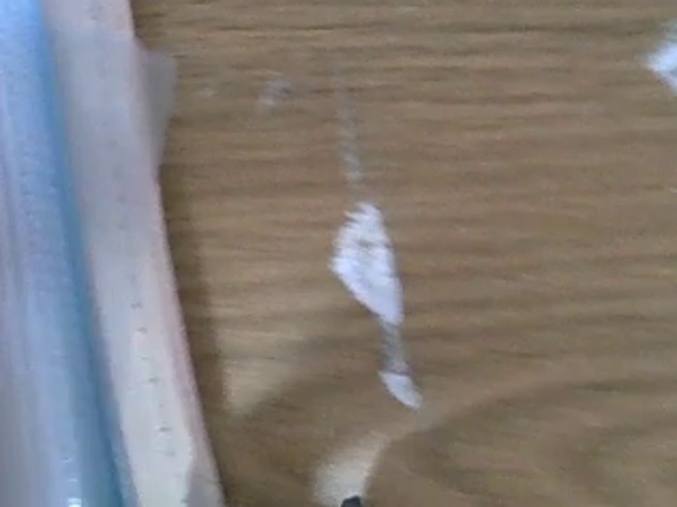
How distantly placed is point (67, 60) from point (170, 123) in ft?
0.04

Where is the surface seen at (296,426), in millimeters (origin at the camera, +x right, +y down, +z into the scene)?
(-5, 20, 97)

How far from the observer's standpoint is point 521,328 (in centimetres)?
8.8

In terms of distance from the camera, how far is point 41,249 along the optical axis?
95 millimetres

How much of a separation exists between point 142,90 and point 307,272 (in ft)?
0.09

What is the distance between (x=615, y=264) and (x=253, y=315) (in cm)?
3.9

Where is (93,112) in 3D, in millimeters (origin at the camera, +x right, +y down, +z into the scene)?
(-28, -16, 94)

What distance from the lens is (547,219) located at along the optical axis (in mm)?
86

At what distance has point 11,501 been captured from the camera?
0.10 m

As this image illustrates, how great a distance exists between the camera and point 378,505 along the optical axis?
9.6 centimetres

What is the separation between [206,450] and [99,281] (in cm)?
2.4

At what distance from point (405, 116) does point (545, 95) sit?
0.01 m

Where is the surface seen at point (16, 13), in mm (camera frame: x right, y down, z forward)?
(-37, -28, 94)

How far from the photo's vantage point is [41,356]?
0.315ft

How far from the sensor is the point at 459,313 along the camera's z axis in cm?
9.0

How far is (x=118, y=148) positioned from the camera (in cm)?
9.4

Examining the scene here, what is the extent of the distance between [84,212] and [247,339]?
0.02 m

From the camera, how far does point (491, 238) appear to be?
3.46 inches
